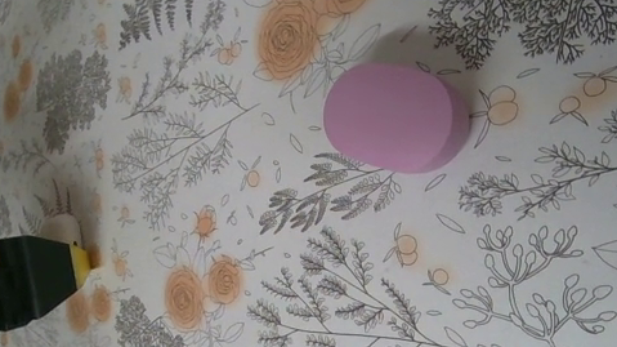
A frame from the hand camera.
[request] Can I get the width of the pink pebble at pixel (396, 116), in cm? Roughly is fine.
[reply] 4cm
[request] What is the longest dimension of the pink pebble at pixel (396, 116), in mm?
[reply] 60mm
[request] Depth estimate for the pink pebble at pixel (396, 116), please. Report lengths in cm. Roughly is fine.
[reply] 20cm
